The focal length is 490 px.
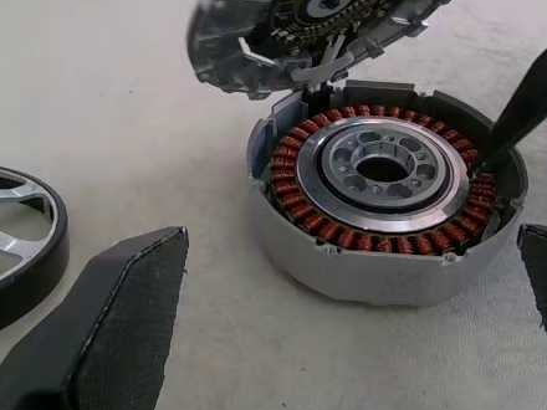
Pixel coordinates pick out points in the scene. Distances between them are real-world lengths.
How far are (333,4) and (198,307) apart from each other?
8.7 centimetres

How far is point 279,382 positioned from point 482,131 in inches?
4.06

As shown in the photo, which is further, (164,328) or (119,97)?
(119,97)

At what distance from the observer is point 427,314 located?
132 mm

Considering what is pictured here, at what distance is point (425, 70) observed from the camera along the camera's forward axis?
22.4cm

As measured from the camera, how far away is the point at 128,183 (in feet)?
0.542

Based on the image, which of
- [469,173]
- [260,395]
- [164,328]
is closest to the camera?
[164,328]

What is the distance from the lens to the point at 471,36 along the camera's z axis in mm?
249

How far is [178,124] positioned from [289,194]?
7.2 cm

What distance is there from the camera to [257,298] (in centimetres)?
13.4

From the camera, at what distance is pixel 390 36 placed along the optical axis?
14.8cm

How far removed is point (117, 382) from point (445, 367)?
0.085m

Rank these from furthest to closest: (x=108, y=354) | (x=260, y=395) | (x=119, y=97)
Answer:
(x=119, y=97)
(x=260, y=395)
(x=108, y=354)

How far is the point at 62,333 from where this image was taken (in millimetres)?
62

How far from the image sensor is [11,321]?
0.115 meters

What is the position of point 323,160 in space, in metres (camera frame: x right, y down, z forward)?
(0.015, -0.013, 0.142)

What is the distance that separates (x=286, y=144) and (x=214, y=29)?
52 mm

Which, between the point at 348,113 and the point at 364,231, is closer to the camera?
the point at 364,231

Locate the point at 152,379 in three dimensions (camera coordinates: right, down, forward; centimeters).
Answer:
(-2.0, 3.0, 8.3)

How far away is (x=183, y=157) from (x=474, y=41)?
168 millimetres

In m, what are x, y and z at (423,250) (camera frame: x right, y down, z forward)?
(0.039, 0.012, 0.125)

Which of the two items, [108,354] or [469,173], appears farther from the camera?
[469,173]

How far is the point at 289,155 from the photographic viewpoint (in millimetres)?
145
